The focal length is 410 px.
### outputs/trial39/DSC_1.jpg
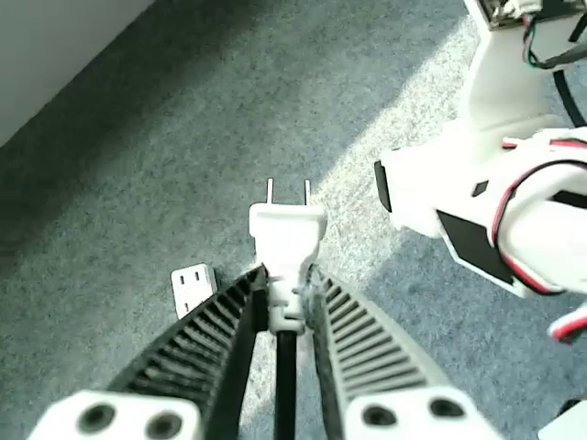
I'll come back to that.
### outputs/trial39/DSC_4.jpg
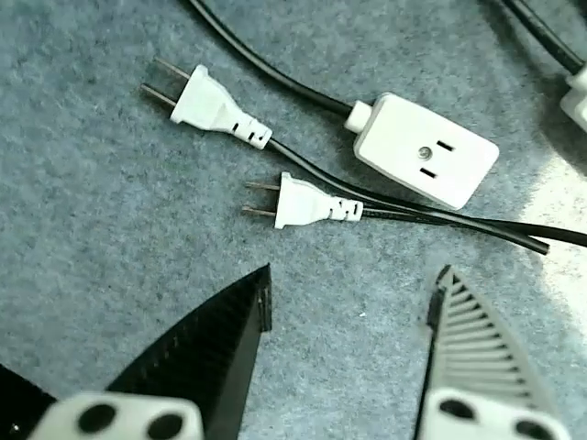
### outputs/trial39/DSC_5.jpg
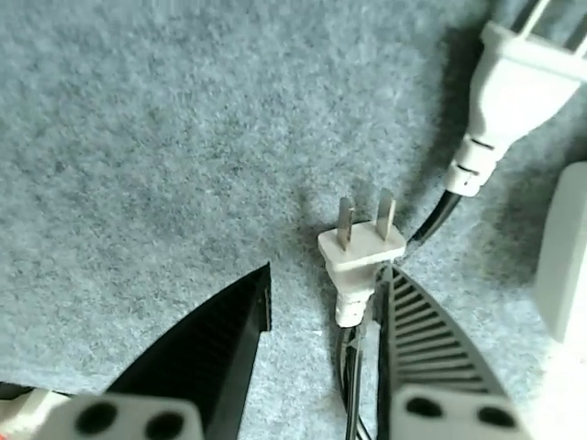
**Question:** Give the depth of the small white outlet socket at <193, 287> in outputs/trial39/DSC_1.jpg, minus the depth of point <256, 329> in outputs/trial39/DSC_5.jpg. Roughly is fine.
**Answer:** 20 cm.

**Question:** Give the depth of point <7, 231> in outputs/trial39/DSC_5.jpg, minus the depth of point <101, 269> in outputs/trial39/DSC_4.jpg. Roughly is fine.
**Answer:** -6 cm.

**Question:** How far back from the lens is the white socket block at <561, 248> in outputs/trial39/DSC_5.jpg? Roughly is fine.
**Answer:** Roughly 11 cm.

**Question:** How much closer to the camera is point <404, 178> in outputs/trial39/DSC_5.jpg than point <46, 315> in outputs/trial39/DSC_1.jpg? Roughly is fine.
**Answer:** 23 cm.

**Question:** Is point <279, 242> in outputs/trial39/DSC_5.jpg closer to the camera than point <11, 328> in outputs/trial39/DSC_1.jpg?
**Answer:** Yes.

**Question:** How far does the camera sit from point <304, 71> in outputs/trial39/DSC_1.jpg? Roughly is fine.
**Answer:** Roughly 39 cm.

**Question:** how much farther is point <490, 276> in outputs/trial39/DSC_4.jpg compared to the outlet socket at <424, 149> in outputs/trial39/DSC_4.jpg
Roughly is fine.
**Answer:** Roughly 4 cm.

